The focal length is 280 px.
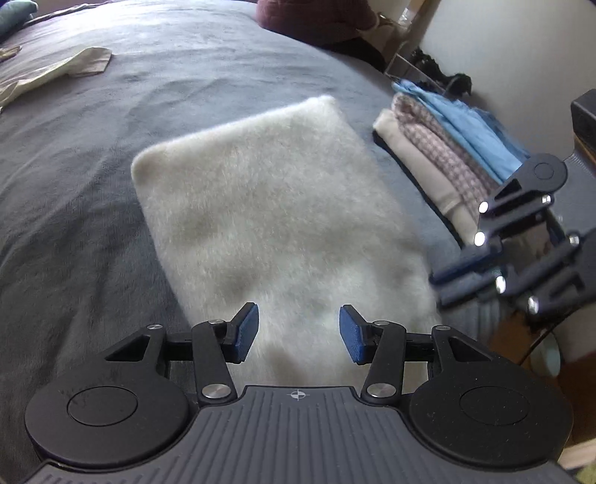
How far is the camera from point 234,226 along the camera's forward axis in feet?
0.650

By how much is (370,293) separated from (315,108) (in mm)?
195

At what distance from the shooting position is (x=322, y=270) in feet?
0.656

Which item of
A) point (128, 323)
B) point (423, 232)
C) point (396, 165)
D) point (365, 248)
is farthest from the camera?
point (396, 165)

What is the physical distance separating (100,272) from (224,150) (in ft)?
0.477

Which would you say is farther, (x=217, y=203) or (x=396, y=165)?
(x=396, y=165)

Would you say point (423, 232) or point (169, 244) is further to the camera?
point (423, 232)

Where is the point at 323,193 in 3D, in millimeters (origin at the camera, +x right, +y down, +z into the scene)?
(20, -44, 226)

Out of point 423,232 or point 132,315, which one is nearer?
point 132,315

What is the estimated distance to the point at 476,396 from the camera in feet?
0.170

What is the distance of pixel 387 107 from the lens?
0.592 metres

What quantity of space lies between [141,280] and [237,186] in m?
0.107

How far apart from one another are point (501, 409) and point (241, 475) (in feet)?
0.196

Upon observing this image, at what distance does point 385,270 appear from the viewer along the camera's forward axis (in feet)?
0.700

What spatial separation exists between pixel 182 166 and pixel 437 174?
350 millimetres

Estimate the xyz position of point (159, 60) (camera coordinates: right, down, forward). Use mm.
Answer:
(-268, -353, 388)

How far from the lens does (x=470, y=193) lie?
32.6 centimetres

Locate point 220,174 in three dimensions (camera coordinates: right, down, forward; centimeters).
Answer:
(-6.4, -5.8, 21.1)

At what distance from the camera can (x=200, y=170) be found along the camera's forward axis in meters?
0.208

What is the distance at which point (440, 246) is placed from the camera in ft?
1.135

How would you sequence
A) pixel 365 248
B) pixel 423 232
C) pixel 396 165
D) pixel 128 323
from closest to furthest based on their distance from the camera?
pixel 128 323 → pixel 365 248 → pixel 423 232 → pixel 396 165

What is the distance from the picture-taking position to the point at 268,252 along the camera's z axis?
19.6 cm

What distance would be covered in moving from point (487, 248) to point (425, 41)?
6.596 feet
